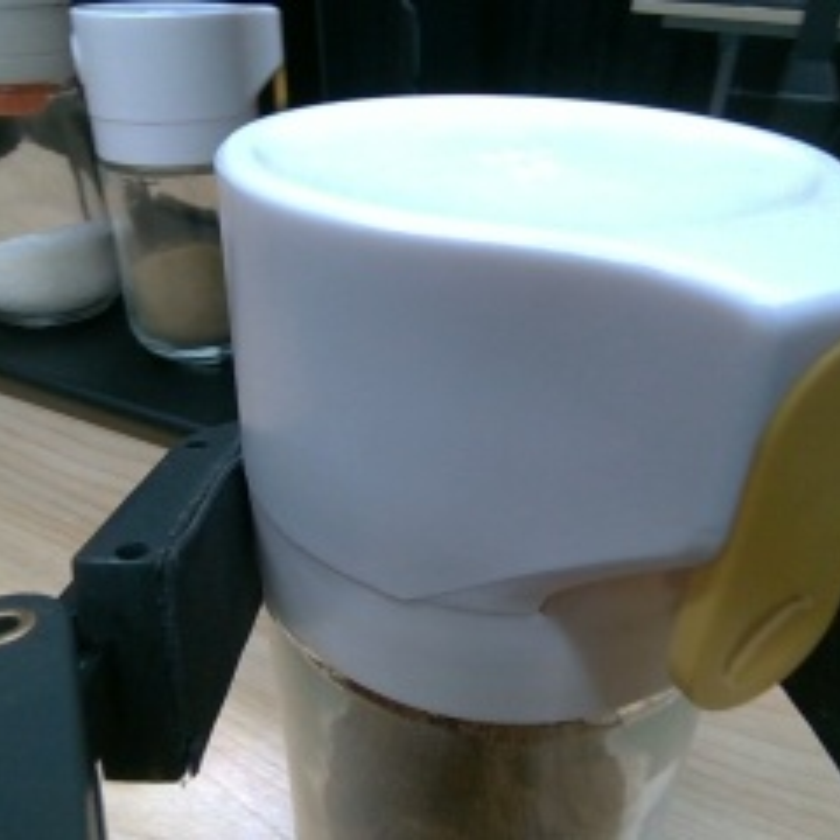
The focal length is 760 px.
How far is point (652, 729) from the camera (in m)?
0.07
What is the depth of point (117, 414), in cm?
27.8
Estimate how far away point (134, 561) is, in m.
0.07
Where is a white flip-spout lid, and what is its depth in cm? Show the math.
Position in the image: (176, 61)
Edge pixels: (85, 85), (264, 85)
Size in pixels = 264 - 85 = 179 px
Actual size ~ 5.9 cm
Distance from the camera = focal length * actual size / size in pixels = 760 * 5.9 / 179 = 25.1 cm
